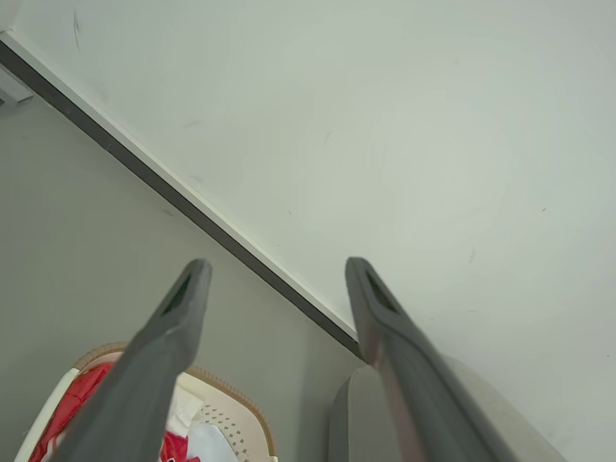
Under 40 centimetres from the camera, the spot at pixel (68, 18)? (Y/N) N
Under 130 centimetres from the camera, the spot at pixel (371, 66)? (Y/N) Y
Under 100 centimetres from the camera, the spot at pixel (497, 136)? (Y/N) Y
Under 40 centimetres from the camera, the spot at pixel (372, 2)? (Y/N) N
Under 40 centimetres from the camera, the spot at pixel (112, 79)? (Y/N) N
